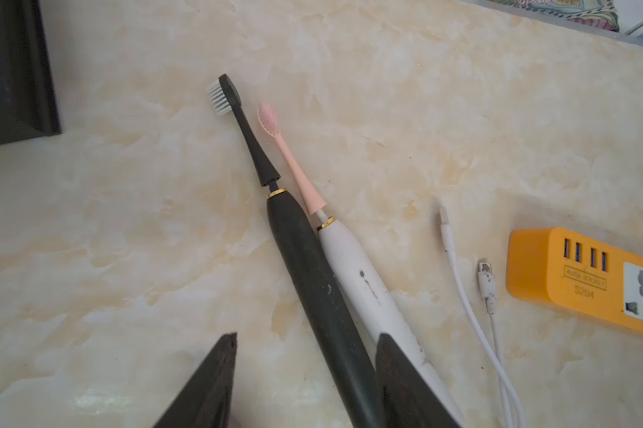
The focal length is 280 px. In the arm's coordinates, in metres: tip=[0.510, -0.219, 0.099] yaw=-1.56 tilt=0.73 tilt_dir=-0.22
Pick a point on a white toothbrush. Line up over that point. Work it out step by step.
White toothbrush: pixel (361, 282)
Going straight down, the gripper lands at: (279, 312)
Error right in the image ≈ 0.046 m
Error up in the image ≈ 0.017 m
Image right, in the arm's axes = (cos(yaw), sin(yaw)) = (cos(-1.56), sin(-1.56)) = (0.011, -1.000)
Image up, in the arm's axes = (-sin(yaw), cos(yaw)) = (1.000, 0.011)
Move = error right × image right + error up × image up = 0.046 × (0.011, -1.000) + 0.017 × (1.000, 0.011) = (0.018, -0.046) m
Target = tip + move = (0.510, -0.219) + (0.018, -0.046) = (0.528, -0.265) m
Length of the move = √(0.018² + (-0.046)²) = 0.049 m
Lined up before the move (within 0.02 m)? 0.049 ≥ 0.02, so no
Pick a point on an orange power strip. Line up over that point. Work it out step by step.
Orange power strip: pixel (588, 278)
Going straight down, the gripper lands at: (279, 312)
Error right in the image ≈ 0.202 m
Error up in the image ≈ 0.018 m
Image right, in the arm's axes = (cos(yaw), sin(yaw)) = (cos(-1.56), sin(-1.56)) = (0.011, -1.000)
Image up, in the arm's axes = (-sin(yaw), cos(yaw)) = (1.000, 0.011)
Move = error right × image right + error up × image up = 0.202 × (0.011, -1.000) + 0.018 × (1.000, 0.011) = (0.020, -0.202) m
Target = tip + move = (0.510, -0.219) + (0.020, -0.202) = (0.530, -0.421) m
Length of the move = √(0.020² + (-0.202)²) = 0.203 m
Lined up before the move (within 0.02 m)? 0.203 ≥ 0.02, so no
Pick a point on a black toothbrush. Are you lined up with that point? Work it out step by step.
Black toothbrush: pixel (309, 278)
Going straight down, the gripper lands at: (279, 312)
Error right in the image ≈ 0.015 m
Error up in the image ≈ 0.019 m
Image right, in the arm's axes = (cos(yaw), sin(yaw)) = (cos(-1.56), sin(-1.56)) = (0.011, -1.000)
Image up, in the arm's axes = (-sin(yaw), cos(yaw)) = (1.000, 0.011)
Move = error right × image right + error up × image up = 0.015 × (0.011, -1.000) + 0.019 × (1.000, 0.011) = (0.019, -0.015) m
Target = tip + move = (0.510, -0.219) + (0.019, -0.015) = (0.529, -0.234) m
Length of the move = √(0.019² + (-0.015)²) = 0.024 m
Lined up (within 0.02 m)? 0.024 ≥ 0.02, so no
